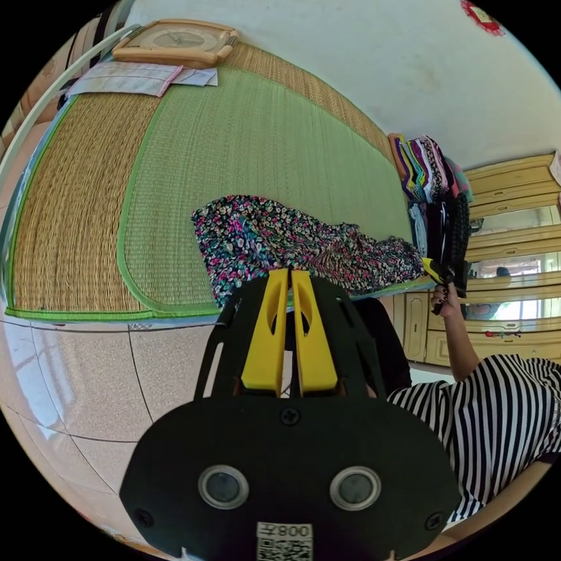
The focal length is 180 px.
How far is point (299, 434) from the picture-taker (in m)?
0.042

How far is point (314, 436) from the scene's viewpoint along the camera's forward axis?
42 millimetres

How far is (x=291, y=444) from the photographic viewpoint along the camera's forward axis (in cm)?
4.0

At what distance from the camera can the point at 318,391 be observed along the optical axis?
0.061m

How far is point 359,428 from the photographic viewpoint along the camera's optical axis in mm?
42

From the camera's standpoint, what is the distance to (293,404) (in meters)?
0.050

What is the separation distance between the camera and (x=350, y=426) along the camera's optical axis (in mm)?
43

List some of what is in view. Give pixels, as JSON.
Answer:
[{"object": "green woven mat", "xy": [254, 141]}, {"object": "wooden framed clock", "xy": [177, 42]}, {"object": "striped shirt", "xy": [496, 416]}, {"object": "tiled floor", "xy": [73, 384]}, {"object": "patterned pants", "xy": [280, 240]}, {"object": "wooden cabinet", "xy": [516, 253]}]

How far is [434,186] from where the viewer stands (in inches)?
34.51

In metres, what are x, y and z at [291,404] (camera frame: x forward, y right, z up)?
(0.050, 0.003, -0.039)
